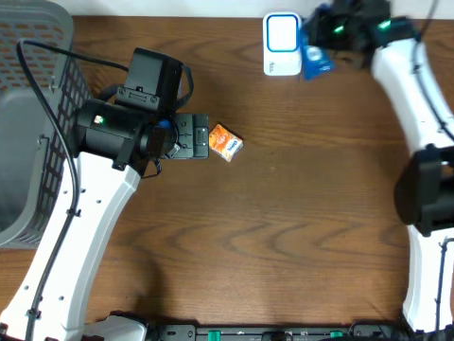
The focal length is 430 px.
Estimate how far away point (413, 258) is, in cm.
64.3
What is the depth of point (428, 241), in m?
0.591
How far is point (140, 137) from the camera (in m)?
0.436
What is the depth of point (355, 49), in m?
0.655
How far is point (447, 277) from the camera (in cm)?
62.8
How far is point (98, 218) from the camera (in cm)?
41.1
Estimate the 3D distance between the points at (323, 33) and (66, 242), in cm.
57.3
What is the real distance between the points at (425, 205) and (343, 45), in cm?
33.6
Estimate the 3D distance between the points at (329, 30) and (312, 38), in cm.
3.2
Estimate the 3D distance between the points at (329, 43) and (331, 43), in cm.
0.6
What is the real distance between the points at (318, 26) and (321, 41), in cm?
2.6
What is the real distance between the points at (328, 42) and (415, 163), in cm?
34.3
